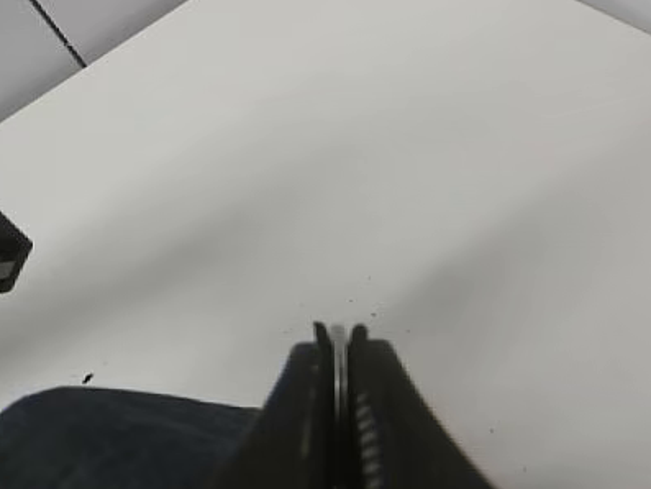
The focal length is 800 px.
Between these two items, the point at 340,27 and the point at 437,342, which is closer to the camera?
the point at 437,342

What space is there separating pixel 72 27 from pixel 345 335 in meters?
0.446

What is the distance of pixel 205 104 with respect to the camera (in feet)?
1.954

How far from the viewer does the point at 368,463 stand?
0.085m

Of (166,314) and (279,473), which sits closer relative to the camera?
(279,473)

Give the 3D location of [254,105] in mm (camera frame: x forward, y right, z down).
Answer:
(566, -50, -98)

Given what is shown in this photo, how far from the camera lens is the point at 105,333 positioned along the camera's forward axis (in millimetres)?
474

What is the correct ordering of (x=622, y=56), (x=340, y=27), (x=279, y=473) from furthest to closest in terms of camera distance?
1. (x=340, y=27)
2. (x=622, y=56)
3. (x=279, y=473)

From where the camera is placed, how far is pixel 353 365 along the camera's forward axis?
10.5cm

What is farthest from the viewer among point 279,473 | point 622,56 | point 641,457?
point 622,56

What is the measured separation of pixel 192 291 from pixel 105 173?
0.554 ft

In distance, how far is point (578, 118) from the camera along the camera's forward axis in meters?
0.425

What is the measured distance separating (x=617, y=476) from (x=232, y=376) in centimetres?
19.3

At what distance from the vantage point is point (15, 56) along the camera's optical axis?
27.42 inches

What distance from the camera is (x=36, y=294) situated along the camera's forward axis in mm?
527

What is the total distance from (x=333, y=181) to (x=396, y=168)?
40mm

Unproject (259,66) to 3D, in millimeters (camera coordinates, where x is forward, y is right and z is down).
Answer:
(598, -49, -133)

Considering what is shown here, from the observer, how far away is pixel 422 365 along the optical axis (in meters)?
0.368

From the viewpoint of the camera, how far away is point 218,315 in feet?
1.457

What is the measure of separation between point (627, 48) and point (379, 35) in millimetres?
177

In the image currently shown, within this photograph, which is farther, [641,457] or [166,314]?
[166,314]

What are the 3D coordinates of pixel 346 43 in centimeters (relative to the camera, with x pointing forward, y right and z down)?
(56.8, 1.5, -14.3)
